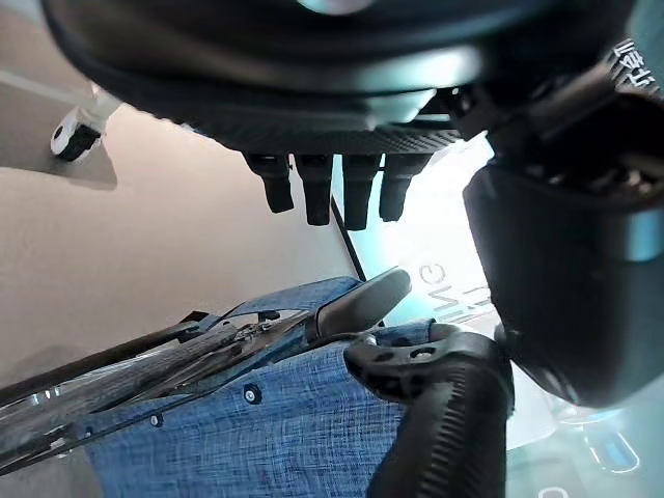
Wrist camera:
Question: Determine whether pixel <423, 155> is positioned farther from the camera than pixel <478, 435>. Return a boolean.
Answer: True

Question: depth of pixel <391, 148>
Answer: 8.5 cm

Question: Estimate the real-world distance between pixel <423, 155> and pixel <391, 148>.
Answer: 3.0 cm

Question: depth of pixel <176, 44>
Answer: 4.6 cm

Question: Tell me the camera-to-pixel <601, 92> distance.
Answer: 4.6 cm

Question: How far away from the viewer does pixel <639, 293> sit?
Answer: 5.0 cm

